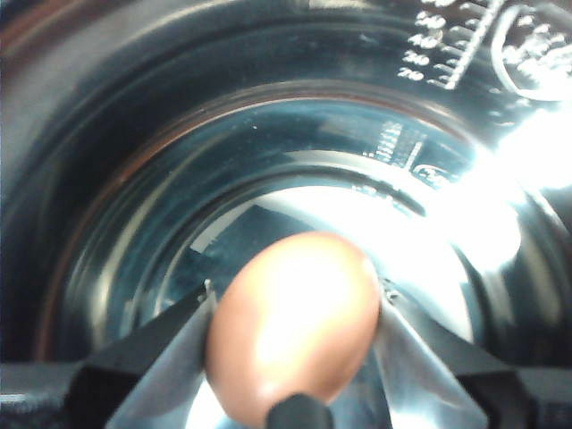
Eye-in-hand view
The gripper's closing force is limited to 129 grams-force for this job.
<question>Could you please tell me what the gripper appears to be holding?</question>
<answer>A brown egg</answer>
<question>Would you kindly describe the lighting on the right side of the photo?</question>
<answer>Very bright, with overexposed glare</answer>
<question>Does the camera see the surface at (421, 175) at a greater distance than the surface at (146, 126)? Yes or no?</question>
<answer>yes</answer>
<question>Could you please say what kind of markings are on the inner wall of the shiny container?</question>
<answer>A measuring scale with numbers</answer>
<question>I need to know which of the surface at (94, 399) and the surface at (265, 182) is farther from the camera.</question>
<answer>the surface at (265, 182)</answer>
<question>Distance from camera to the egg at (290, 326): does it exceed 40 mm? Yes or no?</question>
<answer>yes</answer>
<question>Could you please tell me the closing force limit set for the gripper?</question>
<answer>129 grams-force</answer>
